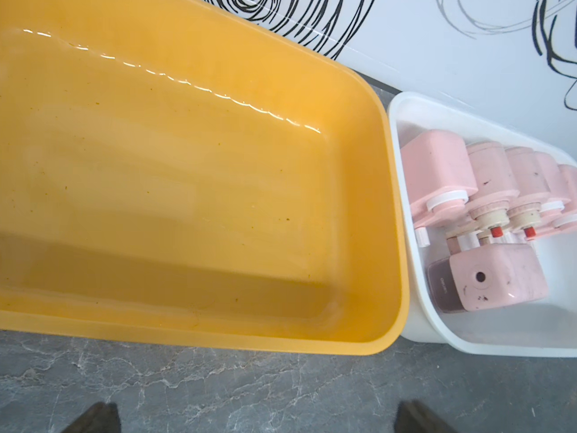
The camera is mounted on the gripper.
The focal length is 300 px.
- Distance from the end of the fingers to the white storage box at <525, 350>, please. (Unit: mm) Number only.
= 288
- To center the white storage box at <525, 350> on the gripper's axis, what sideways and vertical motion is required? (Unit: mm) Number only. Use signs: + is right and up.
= (234, -106)
